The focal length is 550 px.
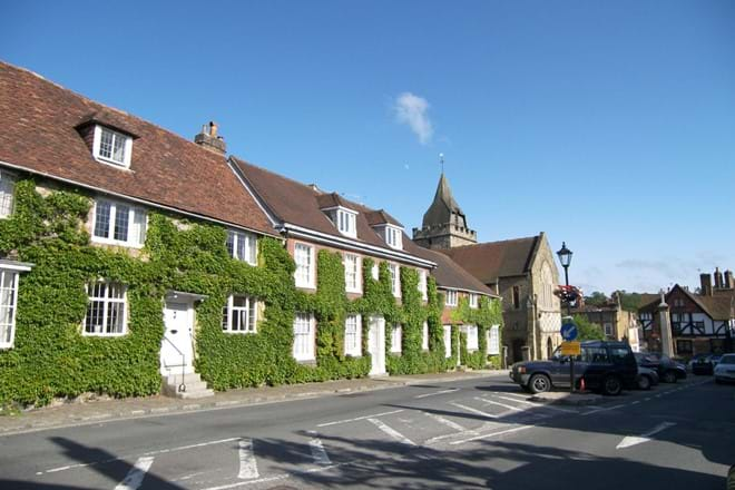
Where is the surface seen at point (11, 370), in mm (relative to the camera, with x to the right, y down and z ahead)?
(-9014, 3174, 14008)

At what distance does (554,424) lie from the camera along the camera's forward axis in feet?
42.2

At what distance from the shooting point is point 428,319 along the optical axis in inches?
1350

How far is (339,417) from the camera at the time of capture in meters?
14.0

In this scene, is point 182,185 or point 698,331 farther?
point 698,331

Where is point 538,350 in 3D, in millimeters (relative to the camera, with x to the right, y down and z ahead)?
(15110, 9302, 48875)

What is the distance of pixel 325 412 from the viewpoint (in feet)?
48.9

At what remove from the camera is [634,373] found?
20078 mm

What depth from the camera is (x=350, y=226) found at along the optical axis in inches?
1153

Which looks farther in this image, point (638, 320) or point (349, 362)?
point (638, 320)

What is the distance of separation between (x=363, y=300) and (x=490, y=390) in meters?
8.83

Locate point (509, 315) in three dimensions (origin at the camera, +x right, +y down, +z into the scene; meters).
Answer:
(13.20, 6.57, 51.41)

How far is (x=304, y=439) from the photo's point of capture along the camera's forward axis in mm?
10773

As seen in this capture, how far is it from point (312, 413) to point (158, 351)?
6.38m

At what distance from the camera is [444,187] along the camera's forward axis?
7106 centimetres

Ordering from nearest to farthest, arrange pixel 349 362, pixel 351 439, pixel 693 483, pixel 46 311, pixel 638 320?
pixel 693 483 → pixel 351 439 → pixel 46 311 → pixel 349 362 → pixel 638 320

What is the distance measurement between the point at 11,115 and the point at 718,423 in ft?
69.5

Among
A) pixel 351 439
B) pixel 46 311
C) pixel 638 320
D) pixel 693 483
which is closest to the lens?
pixel 693 483

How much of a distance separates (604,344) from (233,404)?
1330cm

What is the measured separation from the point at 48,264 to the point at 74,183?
2471mm

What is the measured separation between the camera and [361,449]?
988cm

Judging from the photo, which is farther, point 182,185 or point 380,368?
point 380,368

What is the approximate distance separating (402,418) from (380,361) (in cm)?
1614
